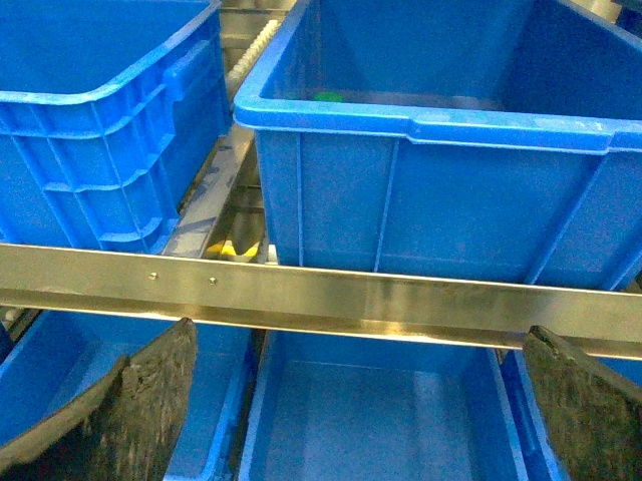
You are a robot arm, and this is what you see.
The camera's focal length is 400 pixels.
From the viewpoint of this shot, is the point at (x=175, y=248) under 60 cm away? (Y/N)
Y

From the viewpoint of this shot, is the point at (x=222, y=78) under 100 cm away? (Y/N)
Y

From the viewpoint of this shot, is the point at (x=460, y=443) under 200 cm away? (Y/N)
Y

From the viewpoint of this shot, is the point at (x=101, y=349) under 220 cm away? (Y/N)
Y

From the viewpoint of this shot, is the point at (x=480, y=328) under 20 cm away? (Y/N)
N

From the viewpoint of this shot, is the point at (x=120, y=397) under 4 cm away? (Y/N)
N

